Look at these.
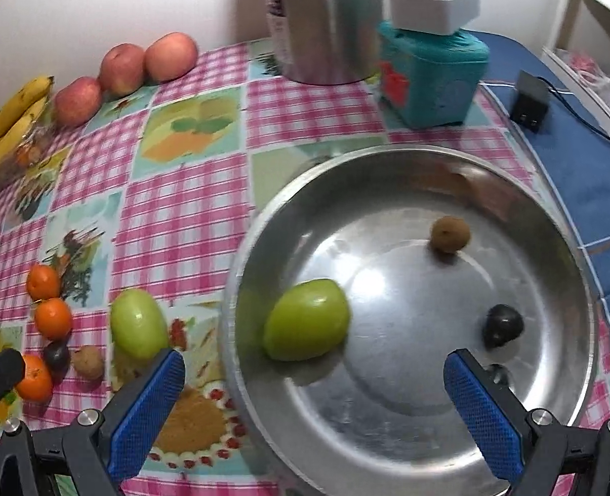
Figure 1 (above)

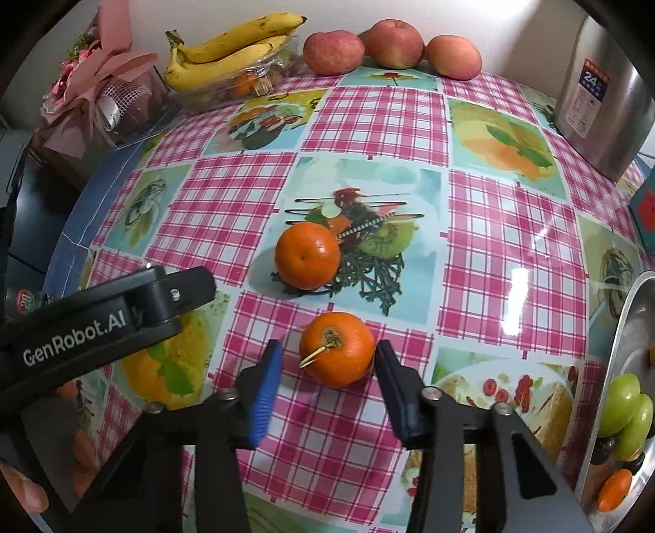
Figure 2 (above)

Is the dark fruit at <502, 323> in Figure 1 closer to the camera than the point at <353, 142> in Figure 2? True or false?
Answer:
true
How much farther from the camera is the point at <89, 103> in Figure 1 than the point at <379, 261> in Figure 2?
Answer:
175 mm
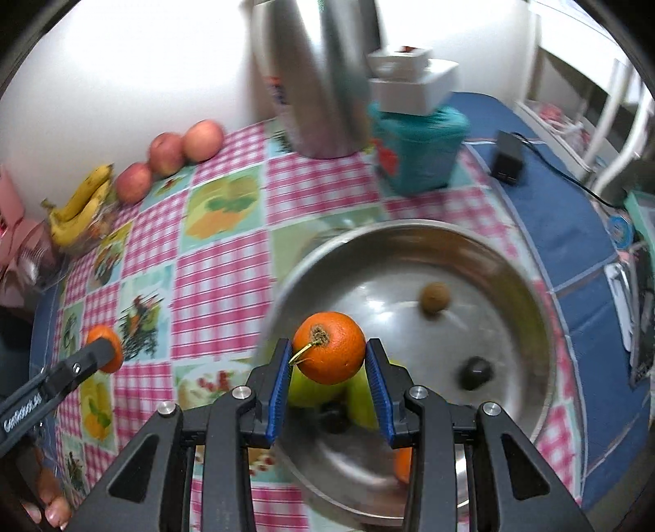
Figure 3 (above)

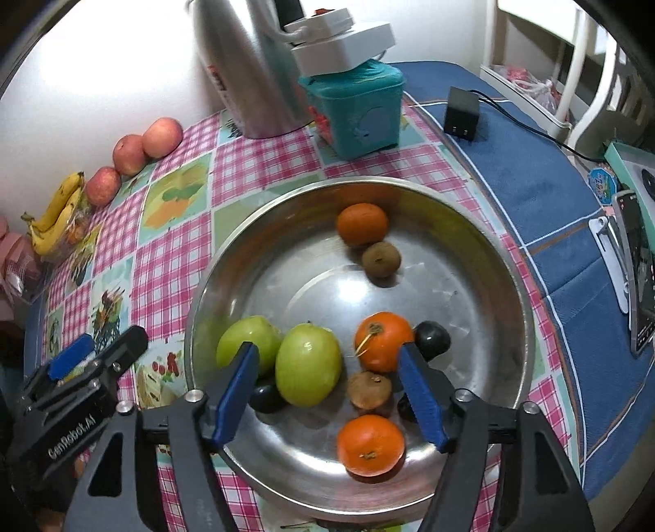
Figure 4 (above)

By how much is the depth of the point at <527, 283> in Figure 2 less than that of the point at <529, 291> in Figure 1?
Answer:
50 mm
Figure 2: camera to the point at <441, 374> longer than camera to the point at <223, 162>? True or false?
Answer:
false
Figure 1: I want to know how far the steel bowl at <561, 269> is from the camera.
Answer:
156 mm
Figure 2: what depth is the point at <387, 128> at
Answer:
181 mm
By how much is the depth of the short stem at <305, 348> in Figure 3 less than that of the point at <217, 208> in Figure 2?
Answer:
81 mm
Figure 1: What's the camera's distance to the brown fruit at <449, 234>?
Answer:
179 mm
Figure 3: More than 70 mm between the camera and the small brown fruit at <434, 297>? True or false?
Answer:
true
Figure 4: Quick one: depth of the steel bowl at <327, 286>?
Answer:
184 mm
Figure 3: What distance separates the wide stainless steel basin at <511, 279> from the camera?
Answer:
161 mm
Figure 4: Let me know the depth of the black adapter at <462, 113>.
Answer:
187 mm
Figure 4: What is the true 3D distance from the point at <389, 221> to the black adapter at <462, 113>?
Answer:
158 mm
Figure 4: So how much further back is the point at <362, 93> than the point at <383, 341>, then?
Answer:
22 mm
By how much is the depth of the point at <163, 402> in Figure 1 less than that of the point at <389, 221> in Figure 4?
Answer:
97 mm
